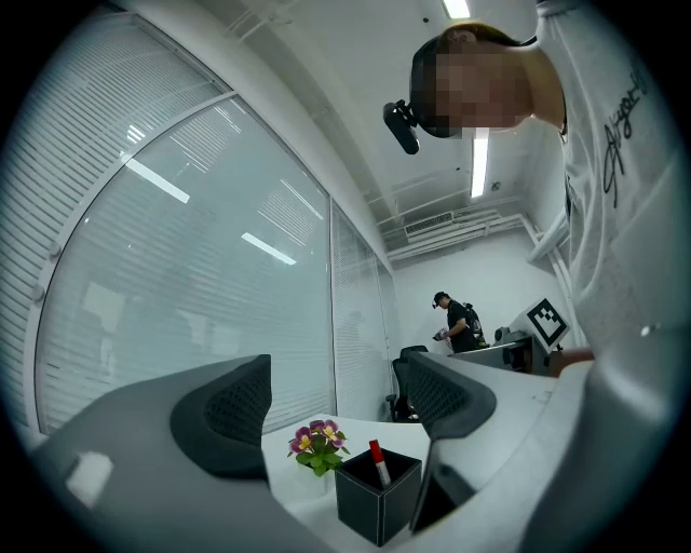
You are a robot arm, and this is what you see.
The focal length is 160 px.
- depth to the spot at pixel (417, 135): 1.71 metres
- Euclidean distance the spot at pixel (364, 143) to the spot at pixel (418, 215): 1.86 metres
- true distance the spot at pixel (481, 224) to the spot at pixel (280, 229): 3.32 metres
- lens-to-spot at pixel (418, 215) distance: 3.06 metres
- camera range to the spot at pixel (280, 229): 0.75 metres
